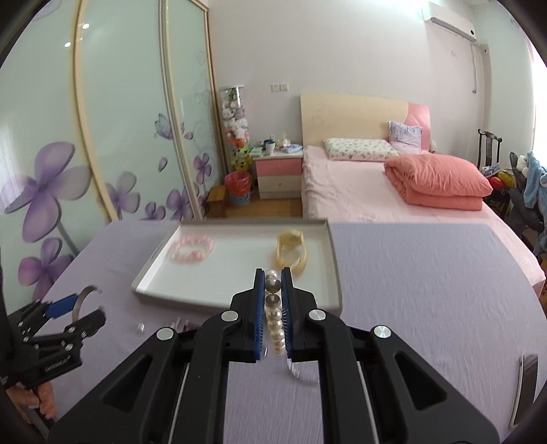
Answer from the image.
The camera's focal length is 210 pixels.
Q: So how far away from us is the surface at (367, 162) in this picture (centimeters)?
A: Around 160.6 cm.
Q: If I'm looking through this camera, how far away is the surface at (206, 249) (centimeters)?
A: Around 39.2 cm.
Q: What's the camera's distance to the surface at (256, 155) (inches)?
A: Around 74.9 in.
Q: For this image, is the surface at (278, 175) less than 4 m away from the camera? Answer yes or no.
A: Yes.
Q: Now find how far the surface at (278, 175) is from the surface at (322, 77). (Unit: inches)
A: Around 44.7 in.
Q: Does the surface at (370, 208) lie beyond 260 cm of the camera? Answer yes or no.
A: No.
